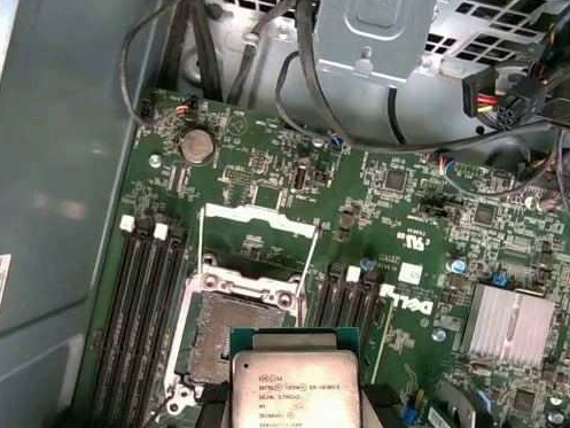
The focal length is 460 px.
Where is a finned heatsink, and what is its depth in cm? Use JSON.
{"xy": [508, 326], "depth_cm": 26.7}
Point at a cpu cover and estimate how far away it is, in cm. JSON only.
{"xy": [257, 218], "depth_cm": 27.9}
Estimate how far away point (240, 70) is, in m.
0.294
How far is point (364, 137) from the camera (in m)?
0.289
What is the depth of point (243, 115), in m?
0.280
